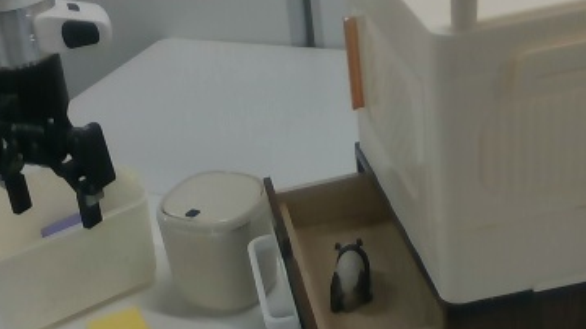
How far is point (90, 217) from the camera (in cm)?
94.5
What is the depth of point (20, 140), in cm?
92.8
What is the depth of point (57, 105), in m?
0.899
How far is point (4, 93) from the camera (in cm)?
87.6
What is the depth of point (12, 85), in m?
0.871
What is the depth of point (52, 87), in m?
0.890
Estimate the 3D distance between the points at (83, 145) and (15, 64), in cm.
9.1
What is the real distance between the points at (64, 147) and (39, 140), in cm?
2.3
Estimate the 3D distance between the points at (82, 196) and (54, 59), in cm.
12.8
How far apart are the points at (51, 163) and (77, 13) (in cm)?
14.1
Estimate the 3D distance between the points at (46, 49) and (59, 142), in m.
0.088
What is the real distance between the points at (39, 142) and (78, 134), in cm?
4.7
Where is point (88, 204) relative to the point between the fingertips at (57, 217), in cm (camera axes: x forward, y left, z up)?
-4.3, -3.9, 1.0
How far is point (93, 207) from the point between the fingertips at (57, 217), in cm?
6.0
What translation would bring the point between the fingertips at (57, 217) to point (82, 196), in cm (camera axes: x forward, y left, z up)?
-4.8, -3.4, 1.7
